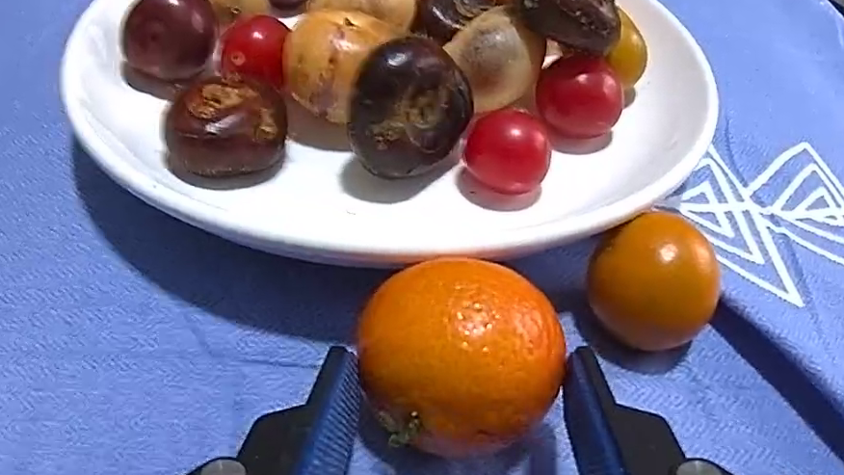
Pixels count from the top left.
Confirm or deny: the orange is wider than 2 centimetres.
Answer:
Yep
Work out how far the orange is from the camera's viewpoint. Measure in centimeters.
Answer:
11.1
